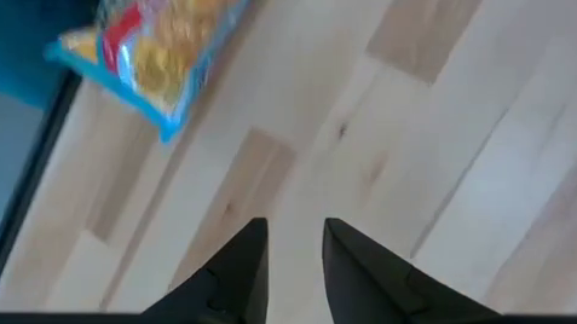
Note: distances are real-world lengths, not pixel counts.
1. Distance of pixel 168,51 relative to pixel 414,273?
19.8 cm
2. Please verify whether the lens is less than 50 cm from pixel 258,214. Answer yes or no.
yes
3. Tell me the depth offset from pixel 168,51 to pixel 136,129.
6.1 cm
4. I need the actual distance from pixel 103,11 to pixel 460,32, not the on-screen one.
22.5 cm
5. How long would a straight line from pixel 258,214 to pixel 294,73 be?
9.8 cm
